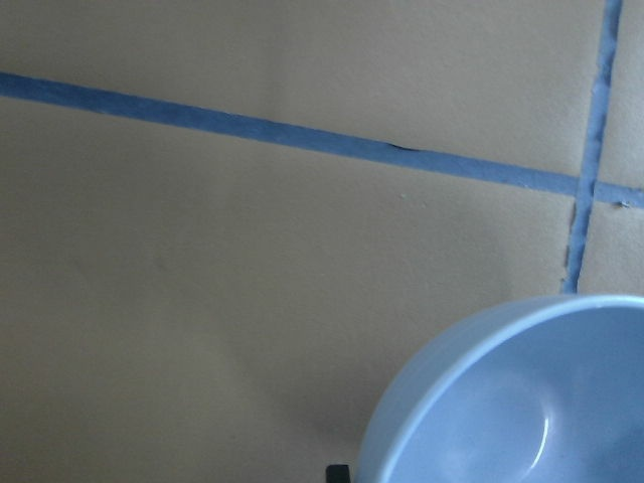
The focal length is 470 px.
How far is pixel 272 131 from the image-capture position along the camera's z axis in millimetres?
201

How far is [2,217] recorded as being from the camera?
18.7 cm

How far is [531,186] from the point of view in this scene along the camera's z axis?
0.223 m

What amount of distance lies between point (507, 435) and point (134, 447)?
0.158 meters

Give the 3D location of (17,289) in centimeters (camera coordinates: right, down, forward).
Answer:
(-12.3, 1.8, 18.9)

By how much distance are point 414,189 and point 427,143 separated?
2.2 centimetres

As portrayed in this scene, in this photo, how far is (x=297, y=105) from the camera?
0.202 meters

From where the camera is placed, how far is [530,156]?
221 mm

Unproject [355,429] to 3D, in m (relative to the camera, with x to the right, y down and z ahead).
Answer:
(0.015, 0.085, 0.215)

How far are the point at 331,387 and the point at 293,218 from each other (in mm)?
78

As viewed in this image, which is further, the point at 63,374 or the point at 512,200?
the point at 512,200

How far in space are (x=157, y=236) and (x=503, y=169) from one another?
0.159 m

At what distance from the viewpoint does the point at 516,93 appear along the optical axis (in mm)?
217

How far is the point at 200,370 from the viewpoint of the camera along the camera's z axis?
202 mm

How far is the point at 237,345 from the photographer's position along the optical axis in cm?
20.3

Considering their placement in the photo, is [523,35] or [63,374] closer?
[63,374]

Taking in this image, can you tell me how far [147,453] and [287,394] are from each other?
64mm

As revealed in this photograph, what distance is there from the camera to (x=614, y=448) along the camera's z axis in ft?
0.628

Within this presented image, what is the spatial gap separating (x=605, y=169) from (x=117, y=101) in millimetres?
227

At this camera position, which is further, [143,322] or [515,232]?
[515,232]

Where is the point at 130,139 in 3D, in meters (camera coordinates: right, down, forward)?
(-0.079, -0.043, 0.192)
